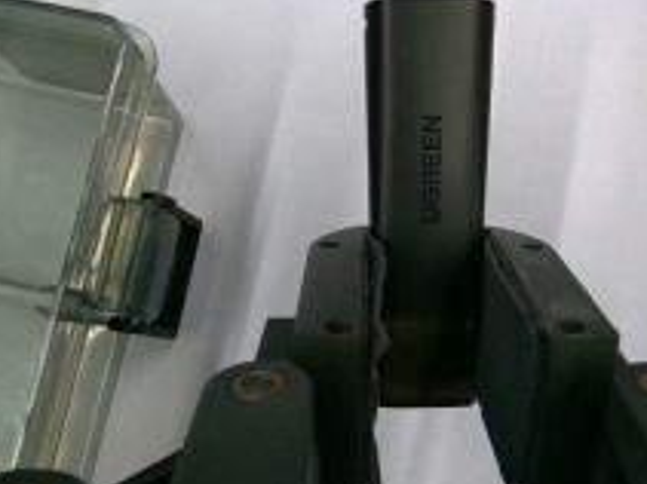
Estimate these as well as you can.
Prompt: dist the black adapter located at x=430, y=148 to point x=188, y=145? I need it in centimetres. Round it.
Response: 8 cm.

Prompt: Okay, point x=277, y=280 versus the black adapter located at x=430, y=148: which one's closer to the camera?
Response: The black adapter located at x=430, y=148.

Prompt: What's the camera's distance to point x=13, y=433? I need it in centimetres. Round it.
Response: 15 cm.

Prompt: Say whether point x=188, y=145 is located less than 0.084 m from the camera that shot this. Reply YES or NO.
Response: NO.

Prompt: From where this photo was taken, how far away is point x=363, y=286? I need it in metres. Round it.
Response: 0.09 m.

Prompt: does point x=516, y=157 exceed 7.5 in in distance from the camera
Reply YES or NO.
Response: NO.

